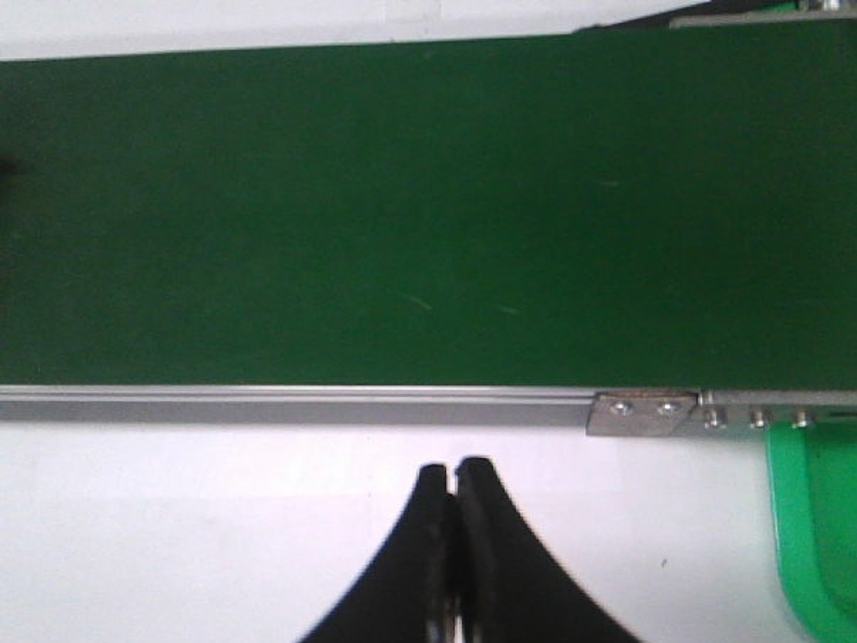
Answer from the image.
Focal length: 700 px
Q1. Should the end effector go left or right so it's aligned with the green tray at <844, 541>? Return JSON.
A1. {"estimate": "right"}

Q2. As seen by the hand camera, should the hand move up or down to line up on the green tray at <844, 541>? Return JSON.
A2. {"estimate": "down"}

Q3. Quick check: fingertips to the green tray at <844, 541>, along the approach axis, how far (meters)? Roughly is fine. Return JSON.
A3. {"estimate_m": 0.14}

